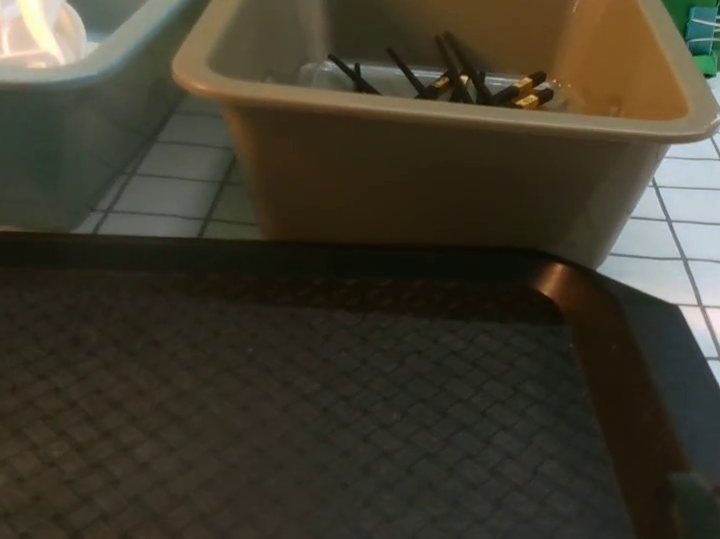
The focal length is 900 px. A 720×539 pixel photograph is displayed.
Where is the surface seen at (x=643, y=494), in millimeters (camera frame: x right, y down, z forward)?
(95, 76, 292)

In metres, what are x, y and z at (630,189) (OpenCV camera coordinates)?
(0.117, -0.035, 0.382)

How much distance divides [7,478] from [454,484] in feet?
0.477

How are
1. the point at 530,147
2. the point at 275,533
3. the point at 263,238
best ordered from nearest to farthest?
the point at 275,533 < the point at 530,147 < the point at 263,238

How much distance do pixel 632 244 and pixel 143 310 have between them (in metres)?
0.240

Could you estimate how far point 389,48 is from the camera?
24.74 inches

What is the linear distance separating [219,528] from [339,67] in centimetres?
40.6

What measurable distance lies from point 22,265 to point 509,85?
33.3 cm

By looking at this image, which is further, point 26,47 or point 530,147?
point 26,47

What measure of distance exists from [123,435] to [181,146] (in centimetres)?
23.1

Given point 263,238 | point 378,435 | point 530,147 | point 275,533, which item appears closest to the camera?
point 275,533

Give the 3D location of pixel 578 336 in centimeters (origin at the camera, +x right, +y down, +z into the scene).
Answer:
(9.1, 2.8, 36.9)

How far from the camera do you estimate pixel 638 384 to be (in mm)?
324

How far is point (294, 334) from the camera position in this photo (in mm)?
369

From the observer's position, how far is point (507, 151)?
0.367 meters

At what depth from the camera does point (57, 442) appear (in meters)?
0.322

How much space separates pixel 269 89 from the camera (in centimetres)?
36.3

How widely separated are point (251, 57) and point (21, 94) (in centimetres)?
12.2

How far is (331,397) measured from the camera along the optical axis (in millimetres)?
340

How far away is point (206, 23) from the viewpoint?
0.421 m

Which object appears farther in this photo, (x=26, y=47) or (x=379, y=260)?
(x=26, y=47)

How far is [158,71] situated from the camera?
47.2 cm

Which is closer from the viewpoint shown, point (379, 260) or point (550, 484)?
point (550, 484)
